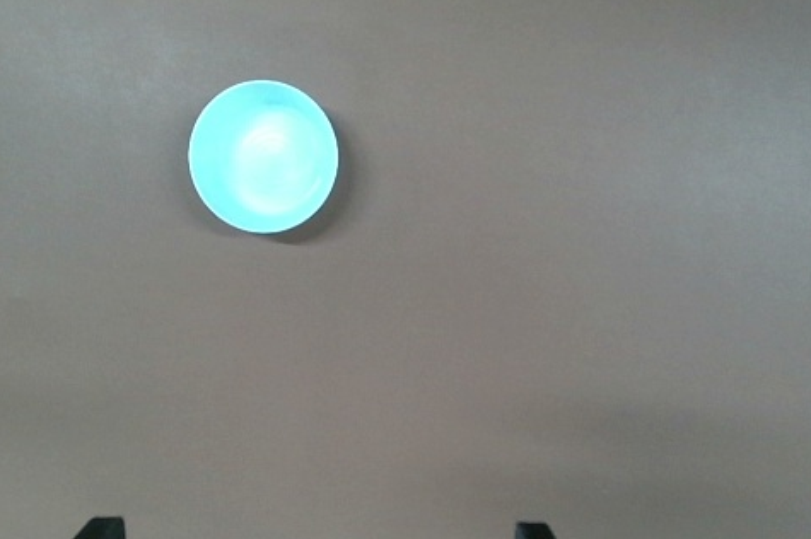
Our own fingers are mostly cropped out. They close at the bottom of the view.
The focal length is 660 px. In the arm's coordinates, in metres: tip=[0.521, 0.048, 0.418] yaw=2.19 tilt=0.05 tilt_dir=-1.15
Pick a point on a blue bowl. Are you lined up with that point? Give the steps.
Blue bowl: pixel (265, 149)
Going straight down, the gripper lands at: (374, 313)
Error right in the image: about -0.090 m
Error up in the image: about 0.141 m
Image right, in the arm's axes = (cos(yaw), sin(yaw)) = (cos(2.19), sin(2.19)) = (-0.580, 0.814)
Image up, in the arm's axes = (-sin(yaw), cos(yaw)) = (-0.814, -0.580)
Move = error right * image right + error up * image up = -0.090 * (-0.580, 0.814) + 0.141 * (-0.814, -0.580) = (-0.063, -0.155) m
Goal = tip + move = (0.521, 0.048) + (-0.063, -0.155) = (0.458, -0.107) m
Length of the move = sqrt((-0.063)^2 + (-0.155)^2) = 0.167 m
Lined up (within 0.02 m)? 0.167 >= 0.02, so no
